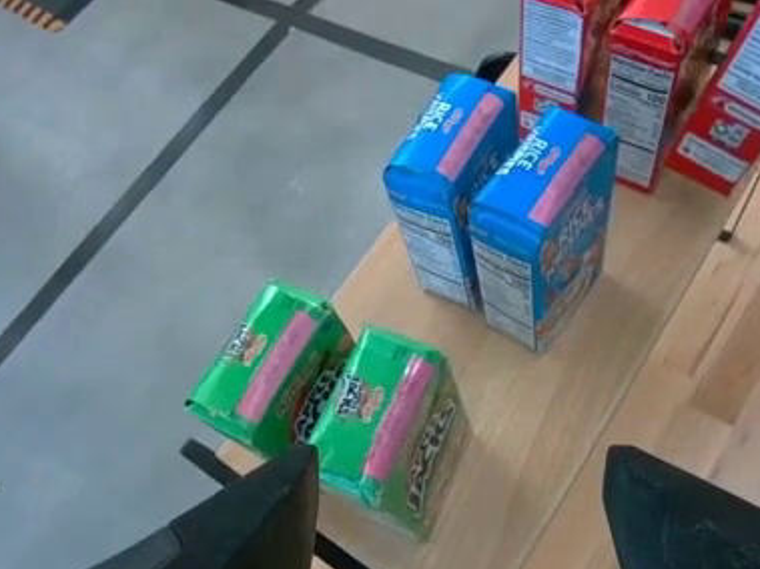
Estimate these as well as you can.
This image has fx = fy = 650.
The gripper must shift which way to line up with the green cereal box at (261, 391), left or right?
left
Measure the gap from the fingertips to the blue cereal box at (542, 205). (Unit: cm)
roughly 21.5 centimeters
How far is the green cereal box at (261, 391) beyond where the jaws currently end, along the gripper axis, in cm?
roughly 16.9 centimeters
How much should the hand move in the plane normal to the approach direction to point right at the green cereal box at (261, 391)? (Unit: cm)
7.7 centimeters to the left, 5.4 centimeters down
